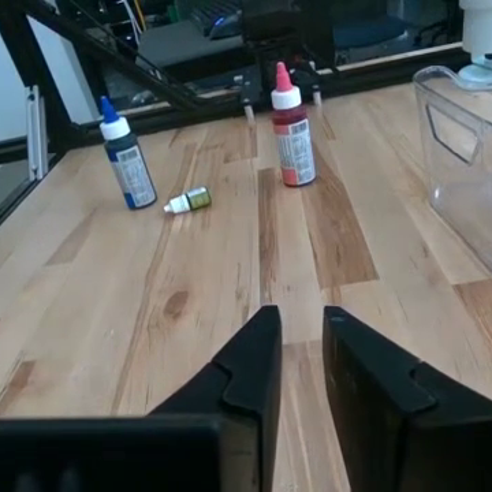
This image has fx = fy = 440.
Q: For the slowest grab of the blue-capped bottle at (123, 149), should the gripper parked at the right or left edge of the picture be used? Return JSON.
A: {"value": "right"}
Q: Would it be a mistake to describe the blue-capped bottle at (123, 149) as being to the right of the small bottle at (290, 114) in this photo? Return JSON.
A: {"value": "yes"}
